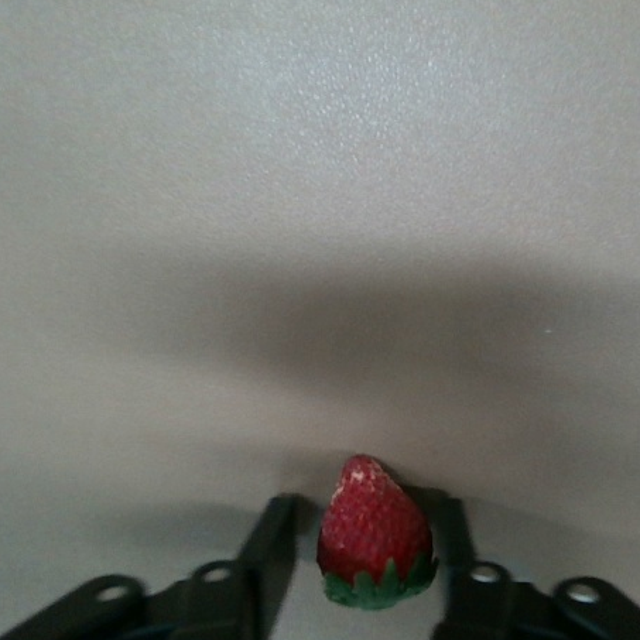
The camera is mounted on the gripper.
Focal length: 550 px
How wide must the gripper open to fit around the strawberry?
Approx. 1.0 in
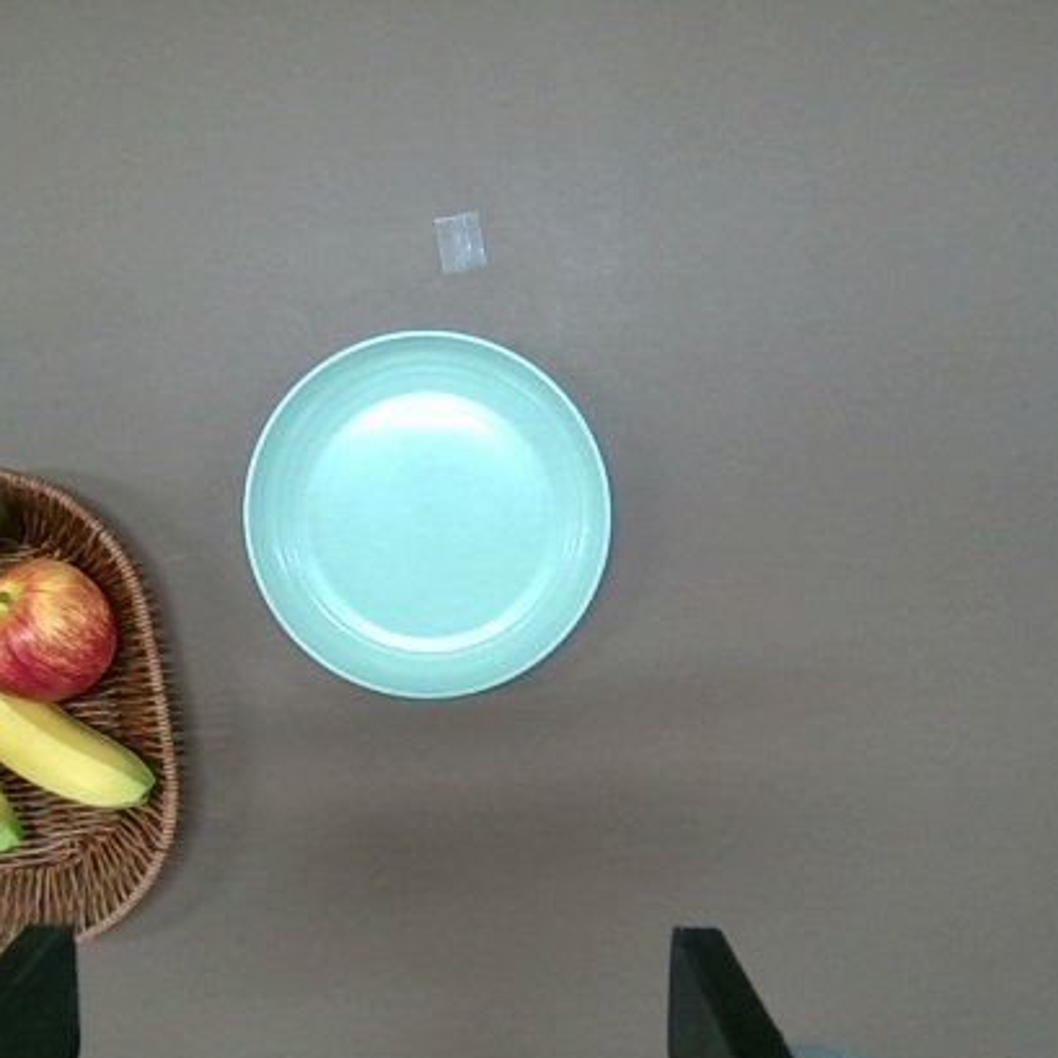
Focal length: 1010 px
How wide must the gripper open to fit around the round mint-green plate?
Approx. 7.8 in
